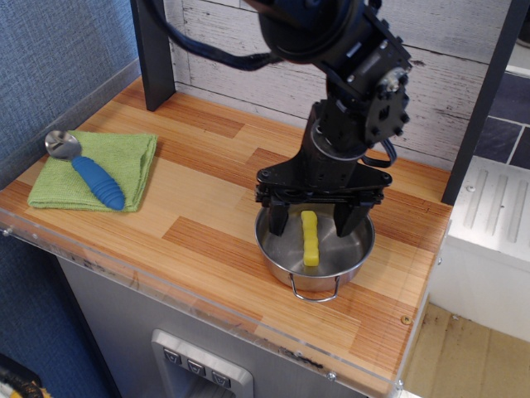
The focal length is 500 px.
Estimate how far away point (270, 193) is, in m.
0.380
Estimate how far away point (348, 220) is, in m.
0.402
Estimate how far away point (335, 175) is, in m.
0.355
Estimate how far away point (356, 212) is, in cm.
39.1
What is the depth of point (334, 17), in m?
0.204
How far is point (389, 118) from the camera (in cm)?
30.6
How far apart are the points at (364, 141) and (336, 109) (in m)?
0.028
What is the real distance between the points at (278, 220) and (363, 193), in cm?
6.8
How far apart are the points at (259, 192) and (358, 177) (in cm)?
7.5
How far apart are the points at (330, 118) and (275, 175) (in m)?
0.067
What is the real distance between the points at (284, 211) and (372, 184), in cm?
6.8
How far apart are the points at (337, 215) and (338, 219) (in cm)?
0.4
